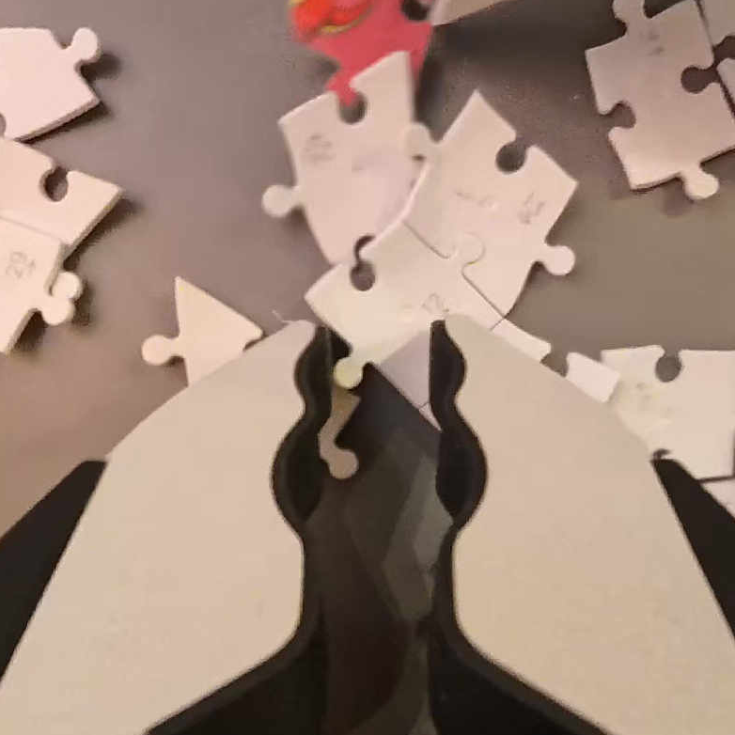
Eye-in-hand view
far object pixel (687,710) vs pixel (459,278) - Pixel (459,278)
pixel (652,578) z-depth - 7.6 cm
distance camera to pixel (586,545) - 8.0 cm
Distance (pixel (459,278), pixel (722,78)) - 6.7 cm
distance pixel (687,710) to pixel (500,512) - 2.8 cm
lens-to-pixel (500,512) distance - 8.5 cm
